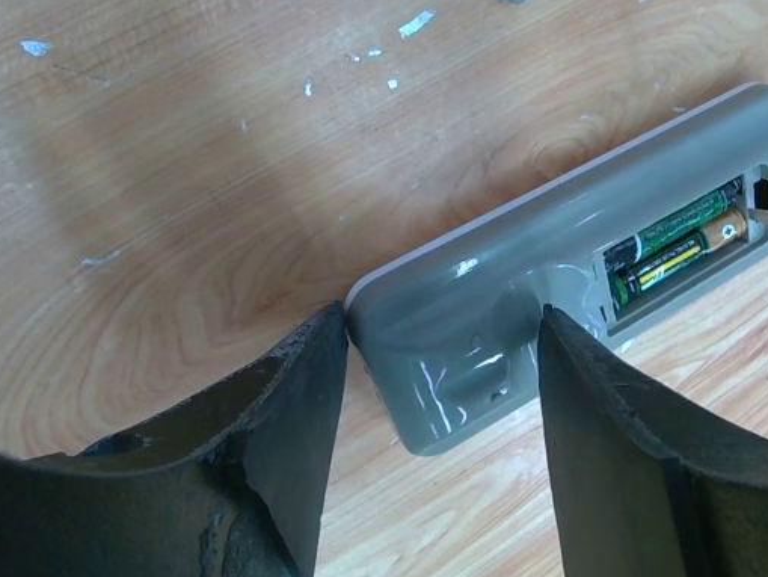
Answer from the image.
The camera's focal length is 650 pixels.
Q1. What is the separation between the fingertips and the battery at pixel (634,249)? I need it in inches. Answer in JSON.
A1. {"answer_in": 2.0}

